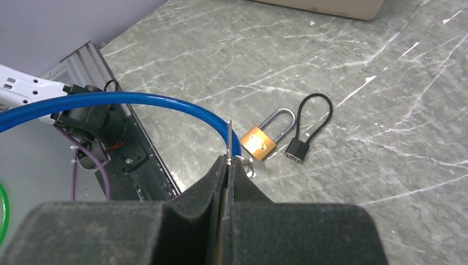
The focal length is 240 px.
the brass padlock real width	4.7cm
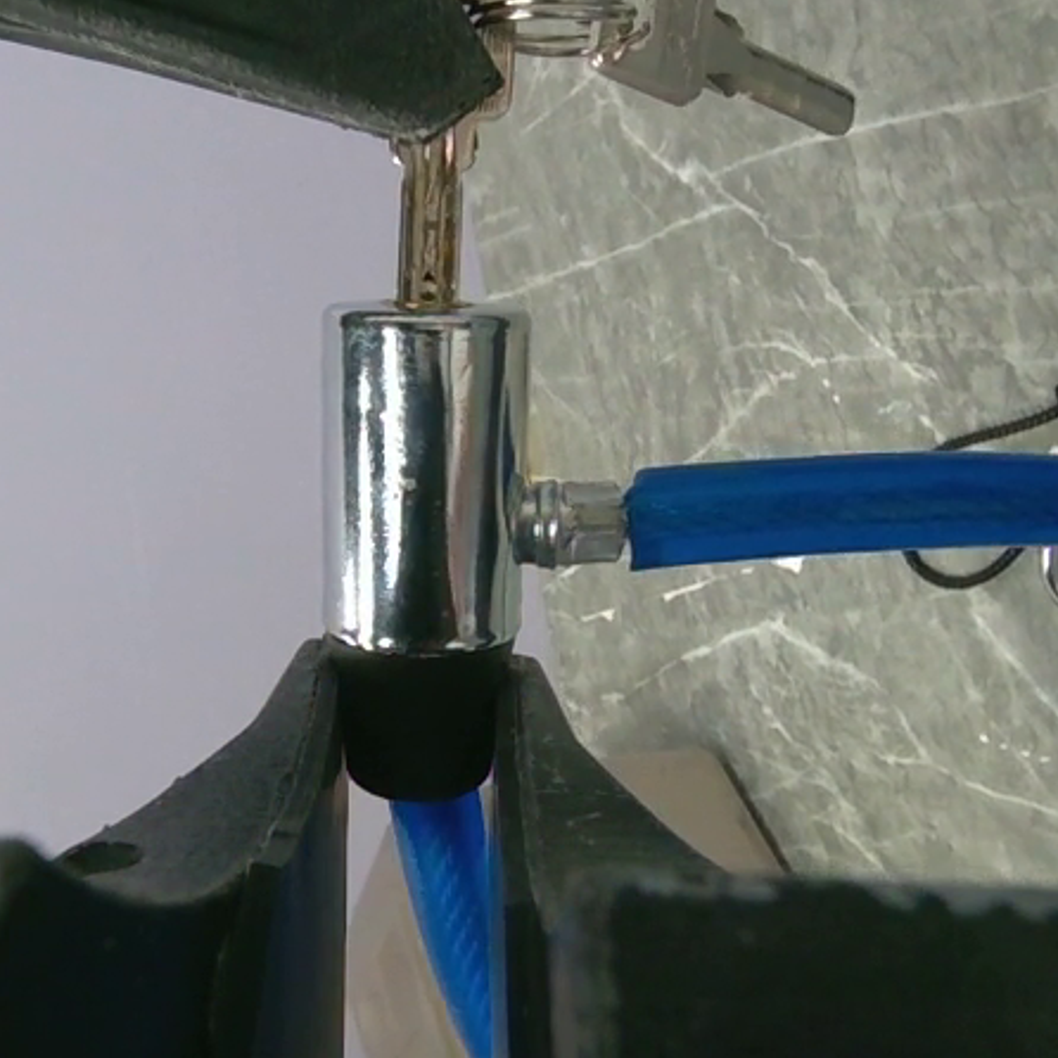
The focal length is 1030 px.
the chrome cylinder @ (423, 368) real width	2.2cm
